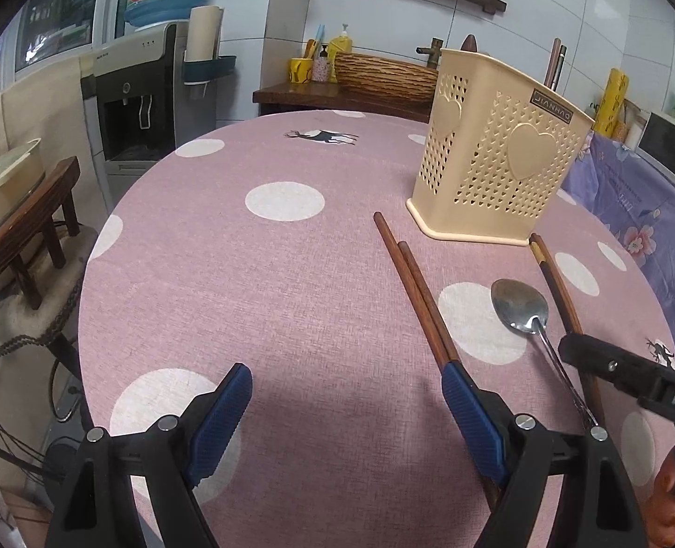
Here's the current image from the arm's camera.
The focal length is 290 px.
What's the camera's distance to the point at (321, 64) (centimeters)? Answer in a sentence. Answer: In this image, the depth of the point at (321, 64) is roughly 88.4 centimeters.
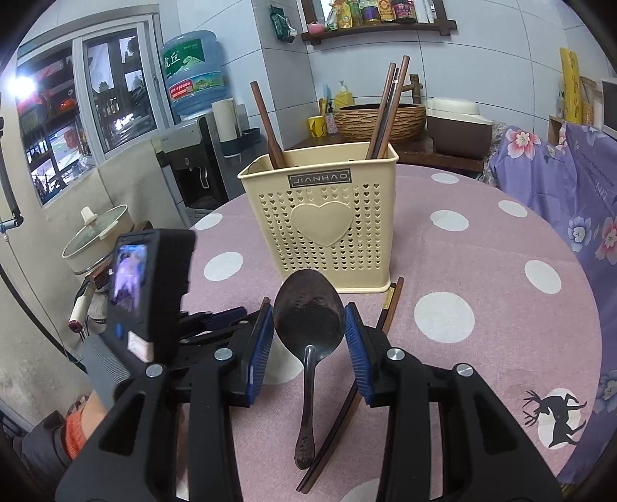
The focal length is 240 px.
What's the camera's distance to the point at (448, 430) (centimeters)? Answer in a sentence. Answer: In this image, the depth of the point at (448, 430) is roughly 4.8 centimeters.
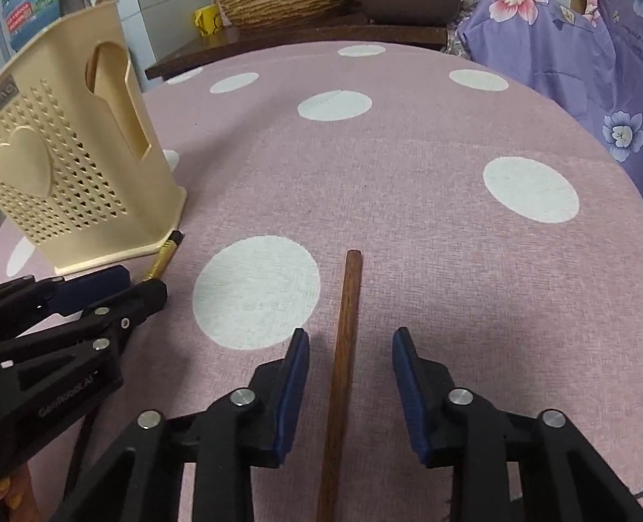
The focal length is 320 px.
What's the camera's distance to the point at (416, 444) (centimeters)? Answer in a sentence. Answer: In this image, the depth of the point at (416, 444) is roughly 6.8 centimeters.
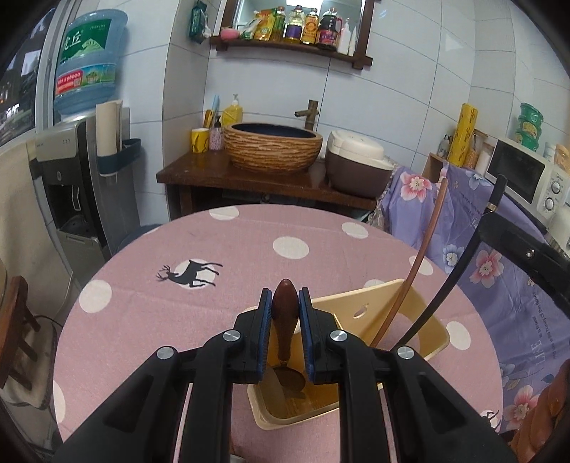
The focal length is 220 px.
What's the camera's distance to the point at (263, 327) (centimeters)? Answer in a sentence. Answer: In this image, the depth of the point at (263, 327) is roughly 8.7 centimeters.
